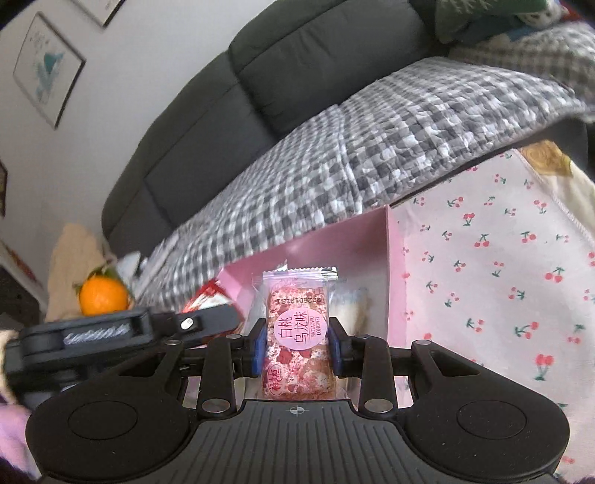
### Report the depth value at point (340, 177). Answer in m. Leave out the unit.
0.336

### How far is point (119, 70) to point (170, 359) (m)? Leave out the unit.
1.444

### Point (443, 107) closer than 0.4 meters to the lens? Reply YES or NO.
YES.

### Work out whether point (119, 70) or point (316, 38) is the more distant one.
point (119, 70)

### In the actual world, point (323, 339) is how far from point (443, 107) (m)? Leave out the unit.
0.318

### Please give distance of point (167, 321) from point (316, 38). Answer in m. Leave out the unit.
0.789

